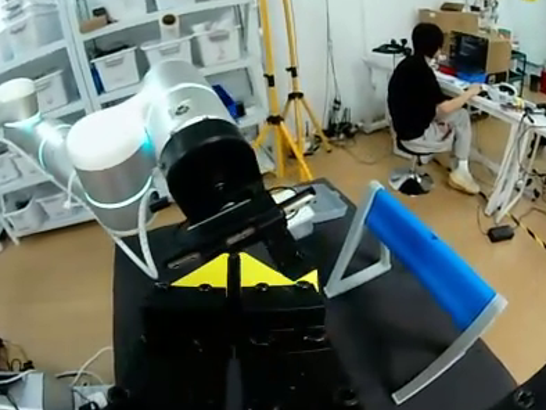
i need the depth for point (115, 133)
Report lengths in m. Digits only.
0.301
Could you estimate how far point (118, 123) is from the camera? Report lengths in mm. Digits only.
307
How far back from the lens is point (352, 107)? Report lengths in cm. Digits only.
282.5
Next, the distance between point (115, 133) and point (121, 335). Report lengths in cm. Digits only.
47.9
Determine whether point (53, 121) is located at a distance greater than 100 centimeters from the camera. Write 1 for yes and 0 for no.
0
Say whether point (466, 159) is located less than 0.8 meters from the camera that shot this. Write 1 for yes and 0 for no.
0
